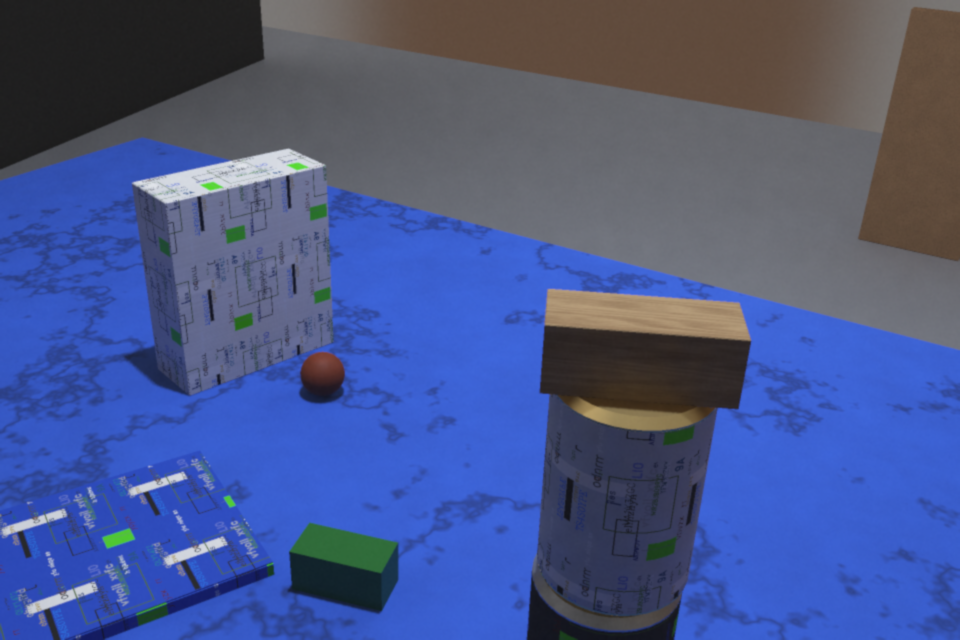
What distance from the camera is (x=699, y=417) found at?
0.403 meters

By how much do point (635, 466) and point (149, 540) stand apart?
0.418 m

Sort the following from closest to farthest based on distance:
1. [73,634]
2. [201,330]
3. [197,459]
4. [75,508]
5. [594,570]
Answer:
[594,570], [73,634], [75,508], [197,459], [201,330]

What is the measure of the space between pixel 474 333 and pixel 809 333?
352mm

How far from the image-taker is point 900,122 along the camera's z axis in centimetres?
323.7

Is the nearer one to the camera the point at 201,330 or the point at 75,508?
the point at 75,508

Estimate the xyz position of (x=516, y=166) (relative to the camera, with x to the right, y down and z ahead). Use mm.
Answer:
(153, -643, 4053)

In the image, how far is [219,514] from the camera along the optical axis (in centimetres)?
70.8

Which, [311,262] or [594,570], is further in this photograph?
[311,262]

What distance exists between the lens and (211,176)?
0.840 metres

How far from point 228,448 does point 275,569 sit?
15.6 centimetres

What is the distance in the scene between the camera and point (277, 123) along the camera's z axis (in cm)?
448.6

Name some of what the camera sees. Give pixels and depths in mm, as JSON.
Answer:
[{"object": "box", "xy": [236, 266], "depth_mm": 851}, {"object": "block", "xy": [344, 566], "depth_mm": 634}]

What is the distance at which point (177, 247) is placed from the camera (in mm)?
804

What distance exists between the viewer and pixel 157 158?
144.0 cm

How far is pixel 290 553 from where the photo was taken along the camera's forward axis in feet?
2.110

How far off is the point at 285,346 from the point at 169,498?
23.2 centimetres

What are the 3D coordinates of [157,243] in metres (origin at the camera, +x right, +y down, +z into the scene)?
(-0.273, -0.065, 0.818)
